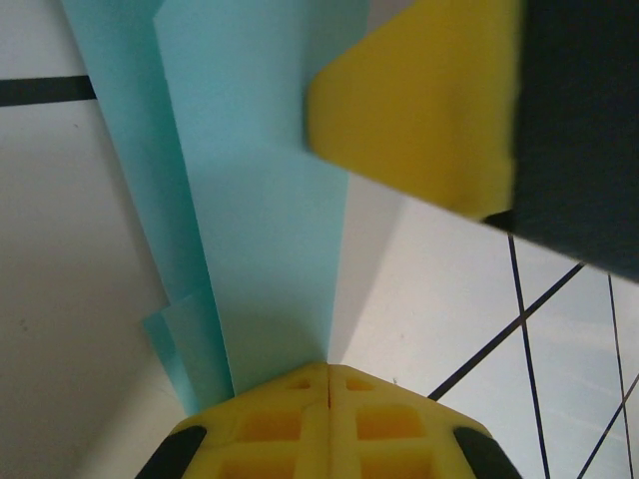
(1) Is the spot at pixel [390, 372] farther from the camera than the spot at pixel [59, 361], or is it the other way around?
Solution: Looks like the spot at pixel [390, 372].
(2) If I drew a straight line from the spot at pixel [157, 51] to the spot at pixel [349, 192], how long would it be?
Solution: The distance is about 5.3 centimeters.
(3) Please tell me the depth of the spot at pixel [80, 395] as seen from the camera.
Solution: Roughly 6.6 centimeters from the viewpoint.
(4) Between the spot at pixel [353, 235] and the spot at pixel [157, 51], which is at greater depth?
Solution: The spot at pixel [353, 235] is further away.
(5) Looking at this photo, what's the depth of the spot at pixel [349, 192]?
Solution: Roughly 10.2 centimeters.
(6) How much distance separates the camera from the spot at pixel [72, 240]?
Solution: 6.6 centimeters, roughly.
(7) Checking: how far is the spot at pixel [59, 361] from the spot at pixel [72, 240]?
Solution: The distance is about 2.0 centimeters.
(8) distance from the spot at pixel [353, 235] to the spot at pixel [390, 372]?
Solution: About 4.2 centimeters apart.
